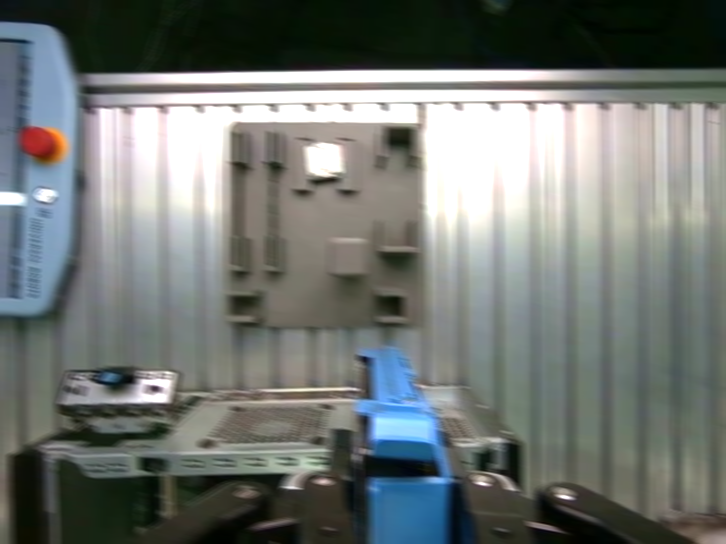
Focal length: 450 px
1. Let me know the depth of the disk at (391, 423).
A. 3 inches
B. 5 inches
B
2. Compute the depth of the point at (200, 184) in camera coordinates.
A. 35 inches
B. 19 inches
B
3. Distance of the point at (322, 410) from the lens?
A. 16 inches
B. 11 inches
A
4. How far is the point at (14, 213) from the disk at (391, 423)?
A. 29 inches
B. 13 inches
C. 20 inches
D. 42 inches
C
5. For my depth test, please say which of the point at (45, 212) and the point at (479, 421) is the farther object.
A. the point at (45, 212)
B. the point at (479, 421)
A
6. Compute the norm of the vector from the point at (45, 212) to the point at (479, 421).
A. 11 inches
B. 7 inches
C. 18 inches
C
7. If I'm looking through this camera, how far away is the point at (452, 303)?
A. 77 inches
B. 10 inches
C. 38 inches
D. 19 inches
D
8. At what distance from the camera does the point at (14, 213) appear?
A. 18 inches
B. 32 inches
A
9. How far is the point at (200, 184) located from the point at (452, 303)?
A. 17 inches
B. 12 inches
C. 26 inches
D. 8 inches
B
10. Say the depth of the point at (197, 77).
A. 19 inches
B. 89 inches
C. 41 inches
A
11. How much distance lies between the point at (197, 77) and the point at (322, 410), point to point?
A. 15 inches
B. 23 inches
A
